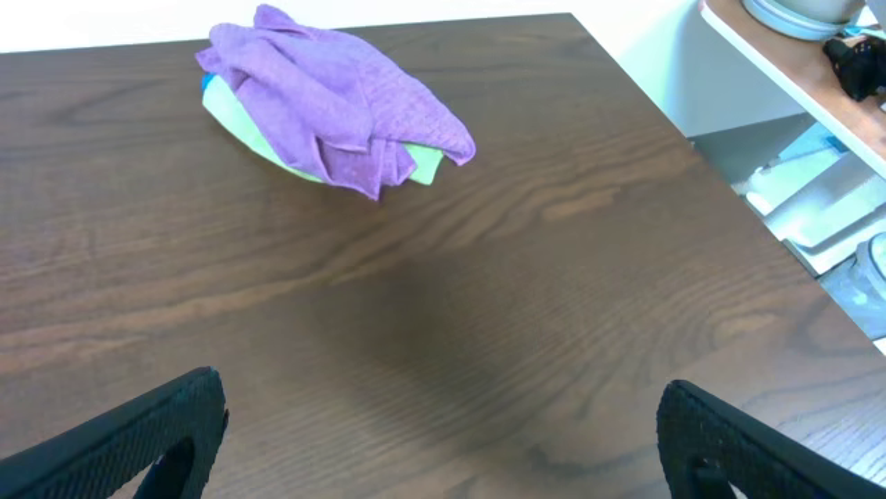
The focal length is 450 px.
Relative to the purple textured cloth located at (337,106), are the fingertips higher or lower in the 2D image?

In the 2D image, the fingertips appear lower than the purple textured cloth located at (337,106).

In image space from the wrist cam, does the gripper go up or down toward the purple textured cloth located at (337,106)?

The answer is up.

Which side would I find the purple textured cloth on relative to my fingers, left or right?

Looks like left.

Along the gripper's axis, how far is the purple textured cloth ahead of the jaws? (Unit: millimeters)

The purple textured cloth is 314 mm ahead.

